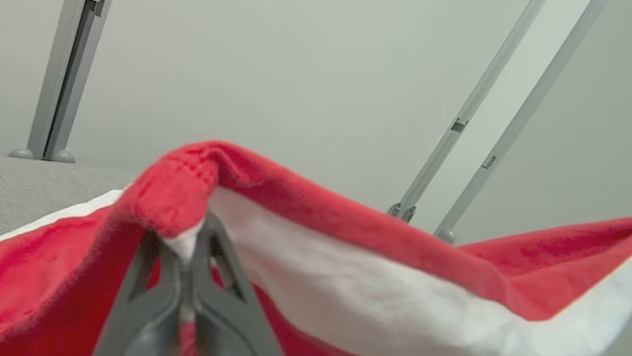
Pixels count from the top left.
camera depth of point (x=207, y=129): 34.3 in
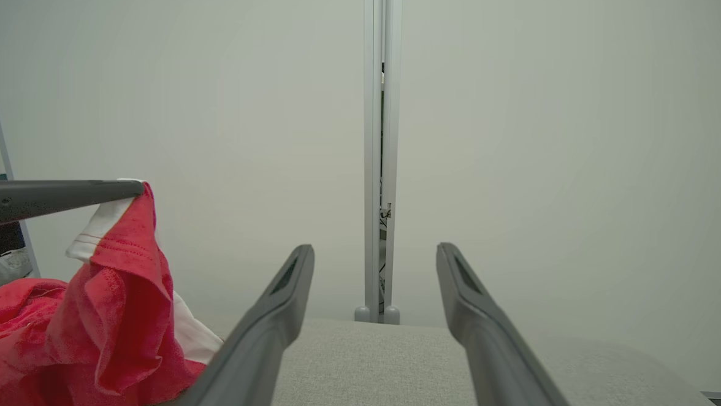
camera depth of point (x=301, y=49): 24.3 in
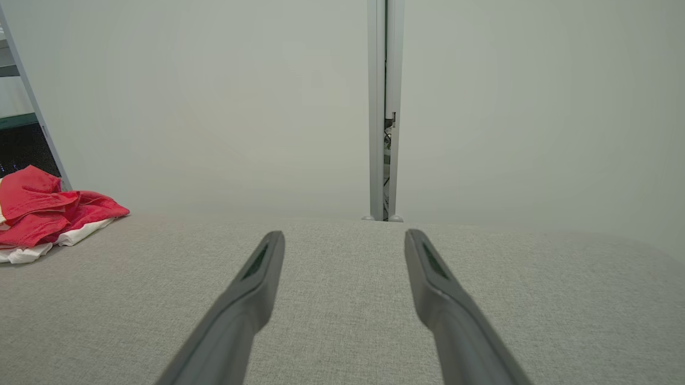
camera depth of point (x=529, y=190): 26.6 in
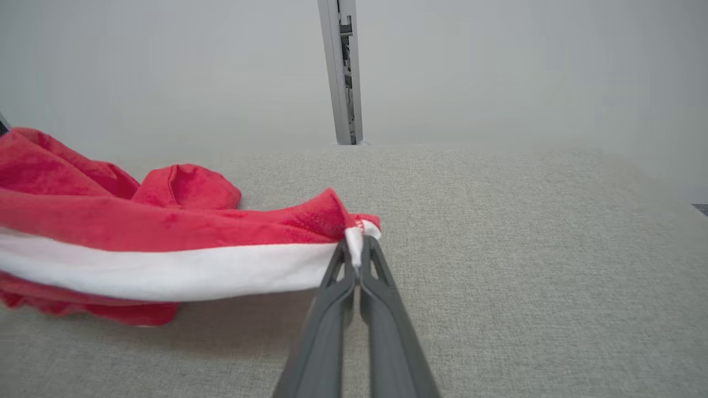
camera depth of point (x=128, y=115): 27.7 in
